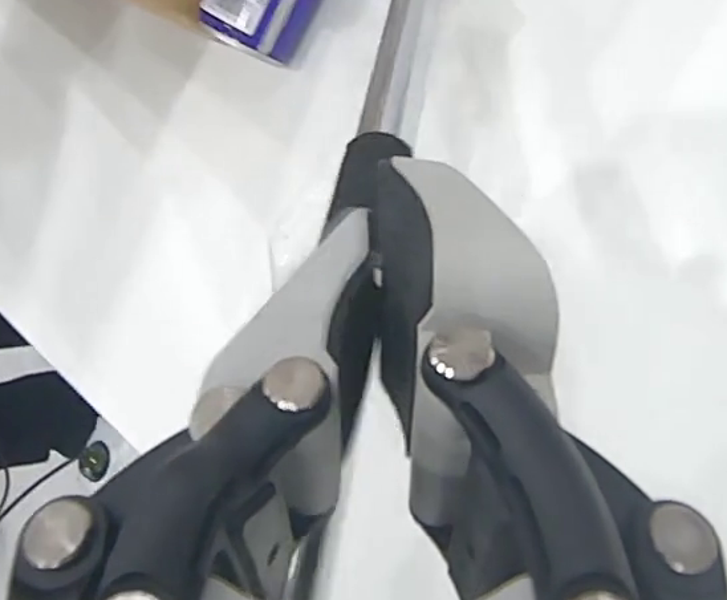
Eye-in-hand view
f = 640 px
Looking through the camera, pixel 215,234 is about thirty-three centimetres away.
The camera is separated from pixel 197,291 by thirty-four centimetres.
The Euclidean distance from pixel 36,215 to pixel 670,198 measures thirty-nine centimetres.
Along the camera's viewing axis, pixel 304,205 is thirty centimetres out.
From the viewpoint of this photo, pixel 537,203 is twenty-three centimetres away.
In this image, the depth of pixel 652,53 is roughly twenty-one centimetres.
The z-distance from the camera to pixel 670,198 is twenty-one centimetres.
